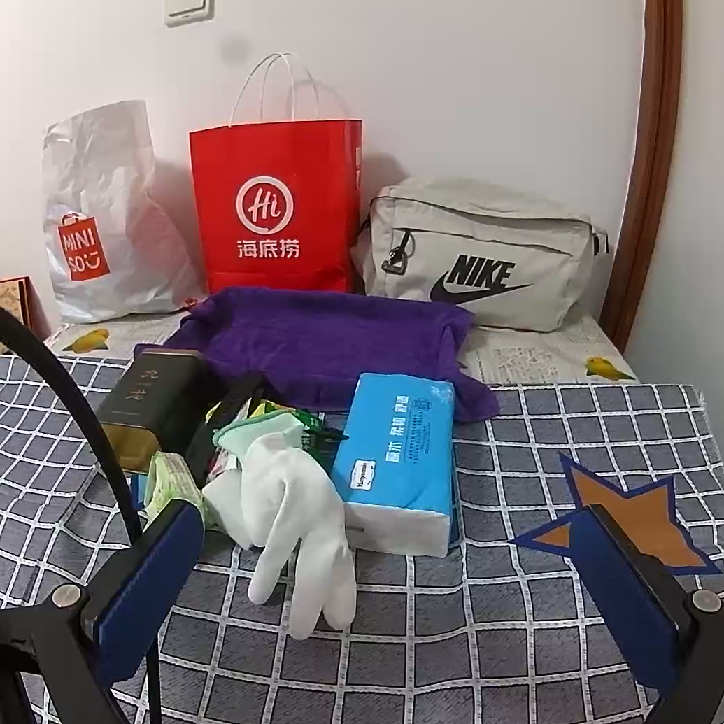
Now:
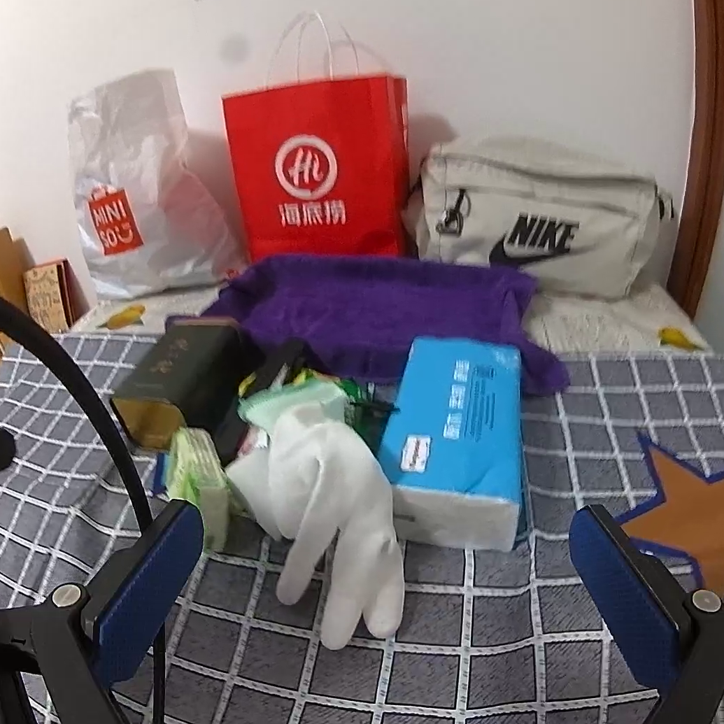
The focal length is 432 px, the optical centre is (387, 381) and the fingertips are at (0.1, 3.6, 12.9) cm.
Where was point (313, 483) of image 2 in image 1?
[280, 501]
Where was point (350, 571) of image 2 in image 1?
[310, 575]
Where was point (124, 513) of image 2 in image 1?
[104, 529]
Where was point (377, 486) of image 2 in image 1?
[332, 502]
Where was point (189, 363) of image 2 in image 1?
[161, 392]
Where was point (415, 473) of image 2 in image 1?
[362, 491]
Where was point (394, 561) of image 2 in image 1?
[347, 566]
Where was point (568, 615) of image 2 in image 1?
[496, 608]
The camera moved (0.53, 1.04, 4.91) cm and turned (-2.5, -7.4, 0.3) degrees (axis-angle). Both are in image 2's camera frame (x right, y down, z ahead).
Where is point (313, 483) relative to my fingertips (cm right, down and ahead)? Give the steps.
Same point in image 1: (280, 501)
Lens distortion: too large to triangulate
Depth ≈ 21.4 cm
Right of the camera ≈ -3.8 cm
Down from the camera ≈ 5.2 cm
Offset = (right, down, depth) − fingertips = (-3.8, 5.2, 21.4) − (0.1, 3.6, 12.9) = (-3.9, 1.6, 8.5) cm
Is that point where the fingertips would close? no
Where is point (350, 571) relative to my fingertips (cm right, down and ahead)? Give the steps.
Same point in image 1: (310, 575)
Lens distortion: too large to triangulate
Depth ≈ 21.5 cm
Right of the camera ≈ -2.0 cm
Down from the camera ≈ 10.2 cm
Offset = (right, down, depth) − fingertips = (-2.0, 10.2, 21.5) − (0.1, 3.6, 12.9) = (-2.1, 6.6, 8.6) cm
Is that point where the fingertips would close? no
